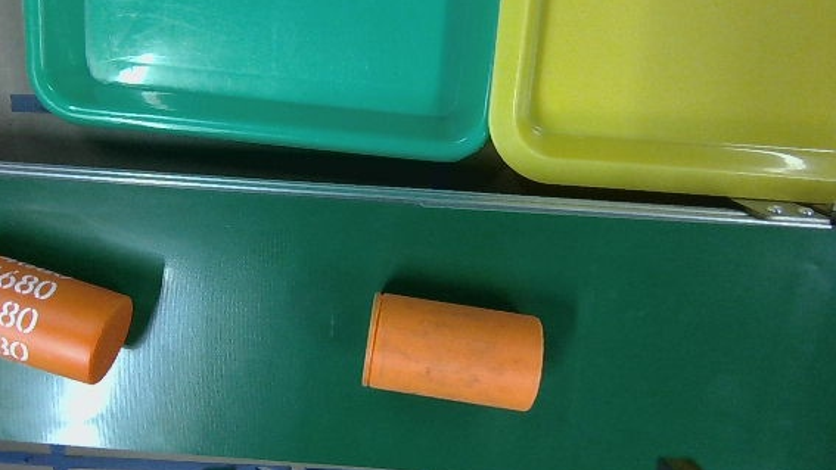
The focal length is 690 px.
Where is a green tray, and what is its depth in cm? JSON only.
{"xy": [308, 13], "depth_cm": 37.1}
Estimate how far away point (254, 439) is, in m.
0.365
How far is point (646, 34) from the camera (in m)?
0.366
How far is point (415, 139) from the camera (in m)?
0.368
